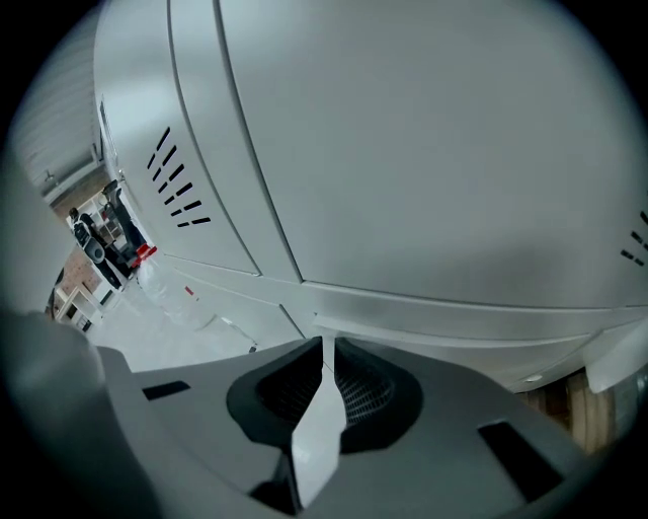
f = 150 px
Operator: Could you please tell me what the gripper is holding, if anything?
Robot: Nothing that I can see
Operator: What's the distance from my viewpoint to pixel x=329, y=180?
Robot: 5.0 centimeters
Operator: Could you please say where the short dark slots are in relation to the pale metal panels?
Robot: The short dark slots are cut into the pale metal panels.
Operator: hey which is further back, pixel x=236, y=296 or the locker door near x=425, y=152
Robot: pixel x=236, y=296
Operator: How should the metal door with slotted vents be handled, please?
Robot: Move it slowly, without forcing it
